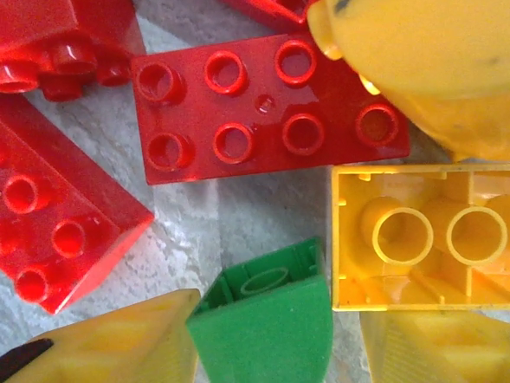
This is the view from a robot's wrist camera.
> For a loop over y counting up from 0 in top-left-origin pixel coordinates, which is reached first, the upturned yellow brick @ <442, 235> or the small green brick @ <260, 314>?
The upturned yellow brick.
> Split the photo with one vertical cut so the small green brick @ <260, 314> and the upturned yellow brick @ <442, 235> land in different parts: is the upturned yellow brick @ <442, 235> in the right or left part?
Right.
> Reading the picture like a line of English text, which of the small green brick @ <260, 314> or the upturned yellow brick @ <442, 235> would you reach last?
The upturned yellow brick.
